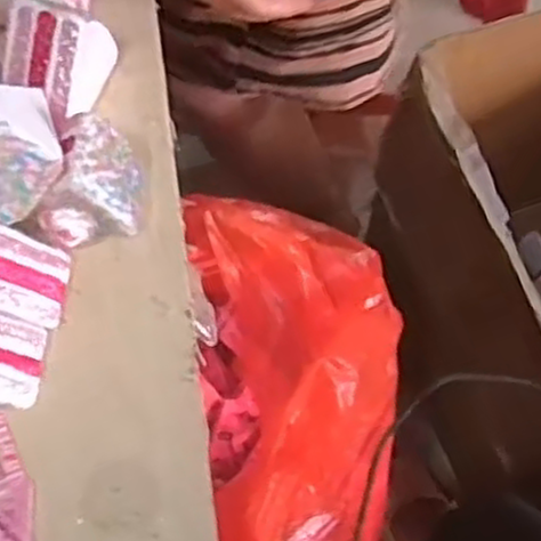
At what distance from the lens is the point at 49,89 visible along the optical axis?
570mm

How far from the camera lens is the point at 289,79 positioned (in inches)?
34.33

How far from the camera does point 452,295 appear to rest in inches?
43.35

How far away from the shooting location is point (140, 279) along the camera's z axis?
0.551m

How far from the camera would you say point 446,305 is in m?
1.117

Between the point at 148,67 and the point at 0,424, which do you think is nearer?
the point at 0,424

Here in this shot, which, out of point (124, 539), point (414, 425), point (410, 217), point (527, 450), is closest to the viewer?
point (124, 539)

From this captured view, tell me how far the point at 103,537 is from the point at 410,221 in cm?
71.2

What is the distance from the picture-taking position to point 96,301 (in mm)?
544

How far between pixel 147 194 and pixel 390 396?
0.917 ft

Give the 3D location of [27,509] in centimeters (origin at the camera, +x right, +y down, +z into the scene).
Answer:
(-13.5, 13.3, 48.4)

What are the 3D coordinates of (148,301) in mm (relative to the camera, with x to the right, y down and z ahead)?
(-75, 20, 546)

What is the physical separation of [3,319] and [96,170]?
10.2 cm

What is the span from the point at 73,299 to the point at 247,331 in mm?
179

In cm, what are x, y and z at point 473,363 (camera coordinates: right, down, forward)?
(26.0, 12.0, 110.8)

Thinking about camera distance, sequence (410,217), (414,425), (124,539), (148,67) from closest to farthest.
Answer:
(124,539), (148,67), (410,217), (414,425)

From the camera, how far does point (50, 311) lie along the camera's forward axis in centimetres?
53.4

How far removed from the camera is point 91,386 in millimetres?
527

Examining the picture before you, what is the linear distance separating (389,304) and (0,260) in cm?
30.8

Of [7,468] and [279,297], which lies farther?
[279,297]

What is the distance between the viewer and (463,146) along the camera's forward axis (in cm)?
90.3

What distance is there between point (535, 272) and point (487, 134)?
2.009 ft
